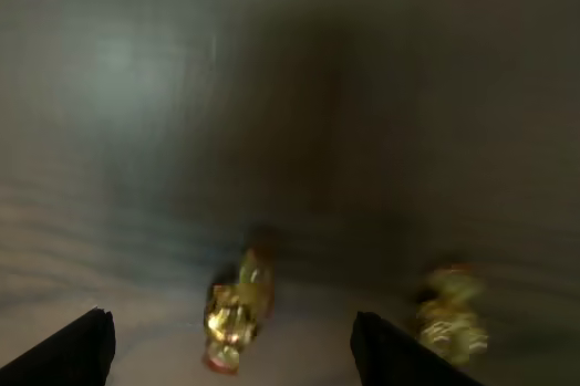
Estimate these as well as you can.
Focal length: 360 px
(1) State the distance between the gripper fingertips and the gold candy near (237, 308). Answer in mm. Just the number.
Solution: 33
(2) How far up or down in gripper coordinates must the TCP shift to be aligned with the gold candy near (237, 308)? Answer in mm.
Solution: down 22
